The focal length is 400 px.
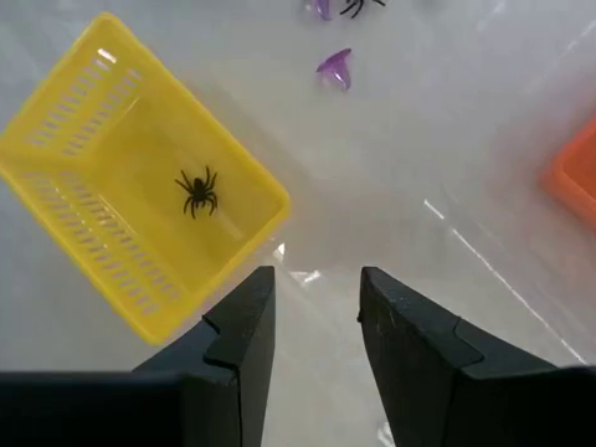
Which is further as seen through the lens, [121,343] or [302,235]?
[121,343]

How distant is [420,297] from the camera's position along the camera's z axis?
0.088 m

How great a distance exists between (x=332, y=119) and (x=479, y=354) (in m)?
0.211

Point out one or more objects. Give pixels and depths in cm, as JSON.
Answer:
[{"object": "yellow basket", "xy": [56, 186], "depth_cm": 25.2}]

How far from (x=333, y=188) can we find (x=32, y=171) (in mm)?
186

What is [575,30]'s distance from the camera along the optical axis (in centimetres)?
23.4

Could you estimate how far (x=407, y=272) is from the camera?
253mm

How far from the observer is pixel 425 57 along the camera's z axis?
0.247 m

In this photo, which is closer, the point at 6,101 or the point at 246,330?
the point at 246,330

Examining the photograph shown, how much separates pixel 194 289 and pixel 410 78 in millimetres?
192

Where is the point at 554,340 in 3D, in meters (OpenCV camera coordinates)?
(0.152, 0.070, 0.241)

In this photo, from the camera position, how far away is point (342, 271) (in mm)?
259

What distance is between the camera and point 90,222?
9.93 inches

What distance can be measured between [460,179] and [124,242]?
21.6 centimetres

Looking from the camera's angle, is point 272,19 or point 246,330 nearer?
point 246,330

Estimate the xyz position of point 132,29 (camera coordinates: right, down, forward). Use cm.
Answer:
(-11.5, -13.5, 27.5)

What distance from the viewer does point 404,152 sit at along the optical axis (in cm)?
25.0

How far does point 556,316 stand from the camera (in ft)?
0.789
